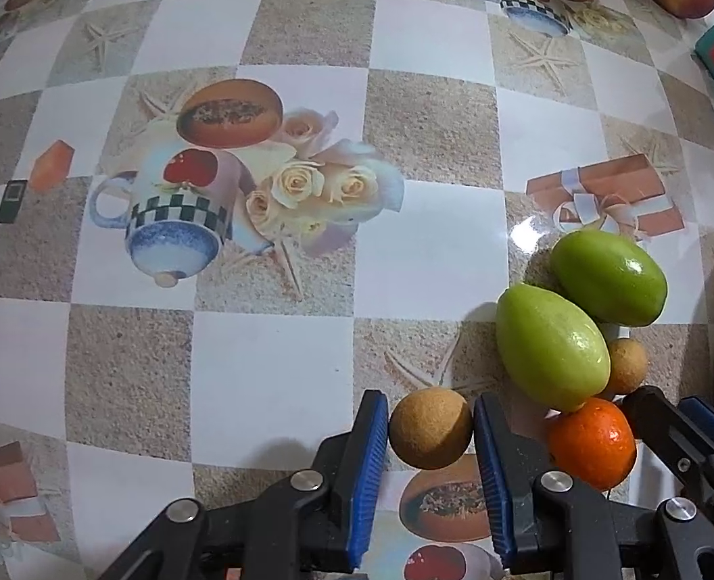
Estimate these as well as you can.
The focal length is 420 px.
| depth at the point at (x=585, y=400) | 13.3 centimeters |
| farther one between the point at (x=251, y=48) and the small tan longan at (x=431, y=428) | The point at (x=251, y=48) |
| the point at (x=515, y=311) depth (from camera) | 14.5 centimeters |
